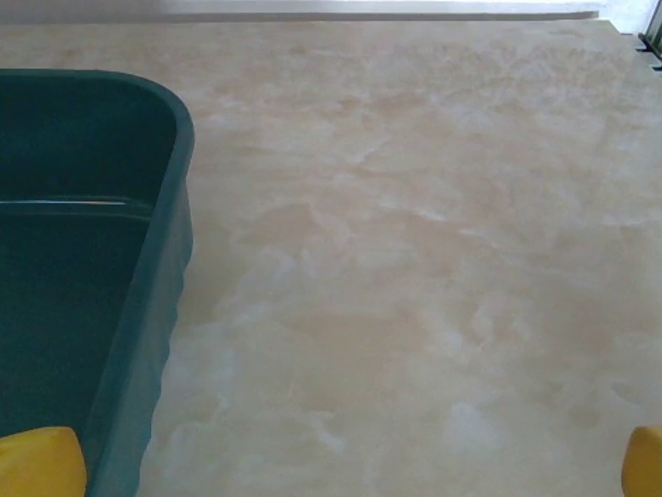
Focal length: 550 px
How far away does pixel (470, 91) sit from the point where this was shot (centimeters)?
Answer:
34.4cm
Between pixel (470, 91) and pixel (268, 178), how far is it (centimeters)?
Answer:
14.9cm
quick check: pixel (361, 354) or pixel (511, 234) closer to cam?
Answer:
pixel (361, 354)
